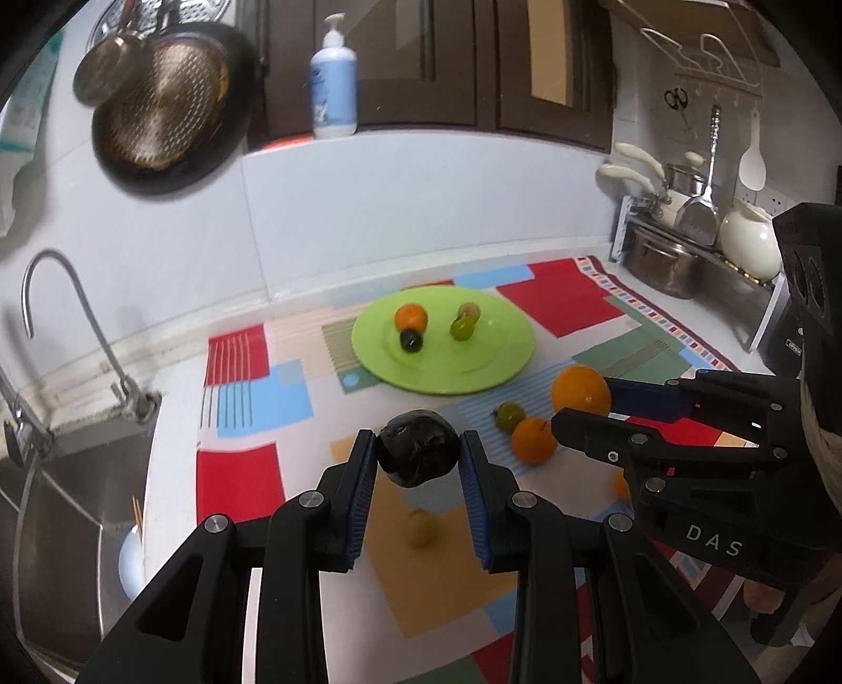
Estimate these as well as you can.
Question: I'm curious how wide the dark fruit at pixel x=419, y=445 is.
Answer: 2.9 centimeters

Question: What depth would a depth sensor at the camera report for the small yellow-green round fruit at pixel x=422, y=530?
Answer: 19.9 centimeters

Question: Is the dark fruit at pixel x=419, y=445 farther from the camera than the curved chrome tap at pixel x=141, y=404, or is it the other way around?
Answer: the curved chrome tap

